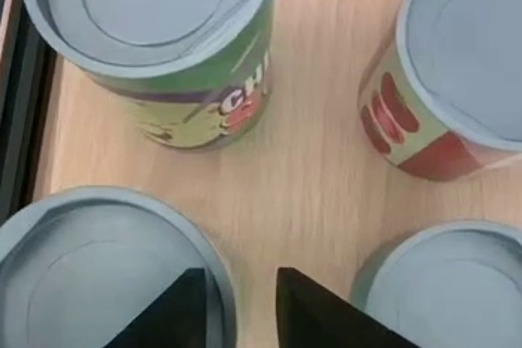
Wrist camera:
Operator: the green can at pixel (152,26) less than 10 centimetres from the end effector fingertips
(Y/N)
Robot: Y
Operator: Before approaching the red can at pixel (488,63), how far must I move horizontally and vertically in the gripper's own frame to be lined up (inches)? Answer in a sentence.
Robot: To center the red can at pixel (488,63) on the tool axis, the gripper moves 2.8 inches right and 1.8 inches up.
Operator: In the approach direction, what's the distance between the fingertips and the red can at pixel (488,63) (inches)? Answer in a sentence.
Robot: The forward distance from the fingertips along the tool axis to the red can at pixel (488,63) is 1.6 inches.
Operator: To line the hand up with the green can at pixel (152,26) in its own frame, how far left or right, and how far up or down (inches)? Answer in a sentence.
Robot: Aligning the claw with the green can at pixel (152,26) in gripper coordinates takes 0.8 inches left and 2.2 inches up.
